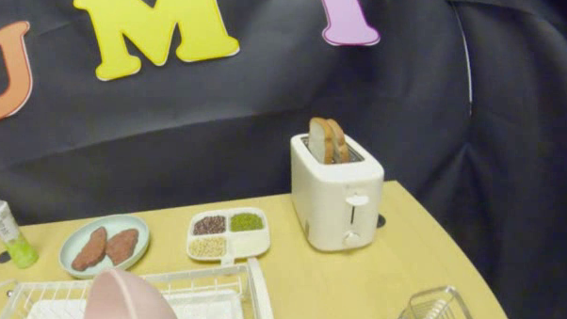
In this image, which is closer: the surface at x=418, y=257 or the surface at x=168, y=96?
surface at x=418, y=257
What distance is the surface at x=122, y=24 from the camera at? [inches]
23.0
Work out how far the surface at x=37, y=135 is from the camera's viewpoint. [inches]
23.7
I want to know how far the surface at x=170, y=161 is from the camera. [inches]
29.0
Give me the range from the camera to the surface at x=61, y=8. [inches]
20.1
